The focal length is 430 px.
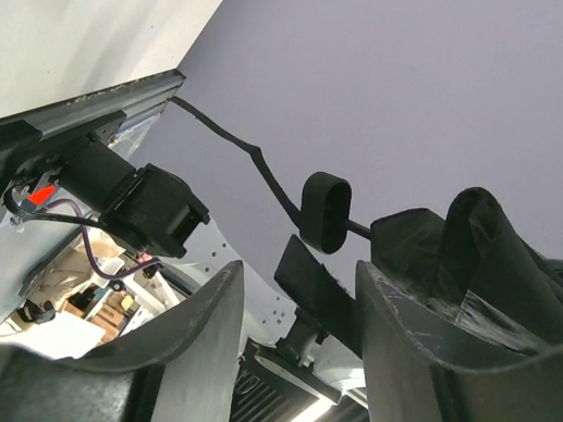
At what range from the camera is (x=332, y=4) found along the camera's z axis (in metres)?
0.62

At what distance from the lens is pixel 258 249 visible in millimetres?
840

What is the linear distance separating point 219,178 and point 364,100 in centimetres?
29.1

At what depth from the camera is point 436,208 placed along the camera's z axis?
2.448 ft

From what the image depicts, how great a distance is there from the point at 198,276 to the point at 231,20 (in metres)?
0.40

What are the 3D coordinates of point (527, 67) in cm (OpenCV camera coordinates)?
(38.0, -22.1, 63.4)

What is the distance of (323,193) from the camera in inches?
10.34

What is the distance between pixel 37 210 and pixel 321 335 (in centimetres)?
37.2

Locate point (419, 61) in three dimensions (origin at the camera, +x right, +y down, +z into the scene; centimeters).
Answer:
(21.4, -23.1, 64.6)

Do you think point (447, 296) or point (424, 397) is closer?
point (424, 397)

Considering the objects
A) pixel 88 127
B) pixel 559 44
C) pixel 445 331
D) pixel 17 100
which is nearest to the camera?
pixel 445 331

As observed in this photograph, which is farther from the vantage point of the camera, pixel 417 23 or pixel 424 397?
pixel 417 23

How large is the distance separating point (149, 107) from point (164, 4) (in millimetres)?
237

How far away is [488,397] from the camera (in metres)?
0.05

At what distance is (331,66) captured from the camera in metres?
0.66

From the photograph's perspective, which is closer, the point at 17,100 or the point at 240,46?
the point at 17,100

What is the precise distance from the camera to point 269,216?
2.640ft

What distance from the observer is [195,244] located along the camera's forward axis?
0.46 metres

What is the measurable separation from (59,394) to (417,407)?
0.05 metres

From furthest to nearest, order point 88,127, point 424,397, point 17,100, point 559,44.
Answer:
point 559,44, point 88,127, point 17,100, point 424,397

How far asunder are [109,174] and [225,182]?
1.143 feet

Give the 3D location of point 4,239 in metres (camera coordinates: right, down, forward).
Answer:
(-0.306, 0.032, 0.484)

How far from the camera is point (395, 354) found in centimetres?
8.1
